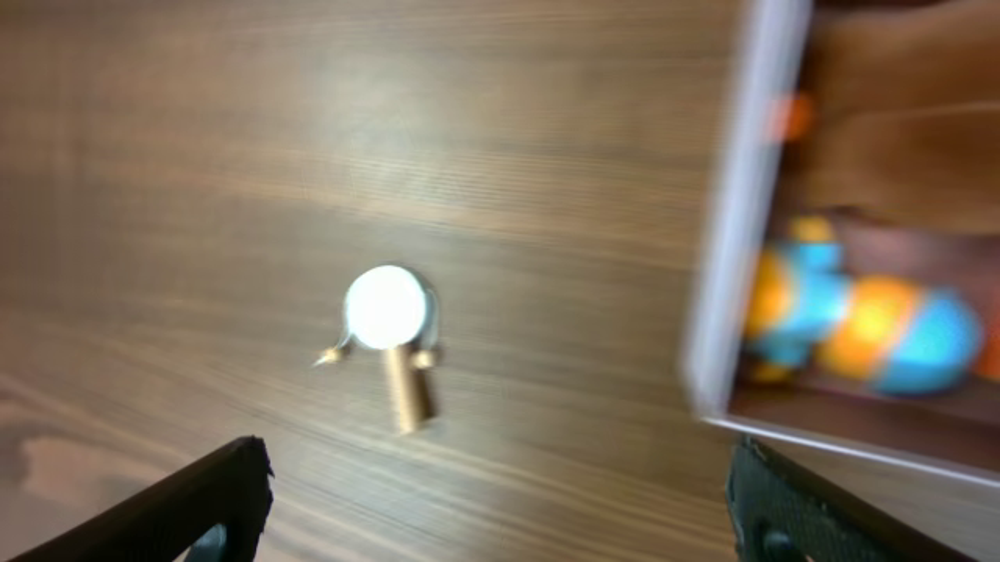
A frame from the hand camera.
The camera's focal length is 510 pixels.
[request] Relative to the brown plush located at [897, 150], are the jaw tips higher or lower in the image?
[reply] lower
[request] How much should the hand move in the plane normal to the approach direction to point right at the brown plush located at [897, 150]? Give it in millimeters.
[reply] 151mm right / 33mm up
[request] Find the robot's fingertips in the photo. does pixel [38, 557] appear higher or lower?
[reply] lower
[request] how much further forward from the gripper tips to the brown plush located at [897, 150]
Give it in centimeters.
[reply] 12.2cm
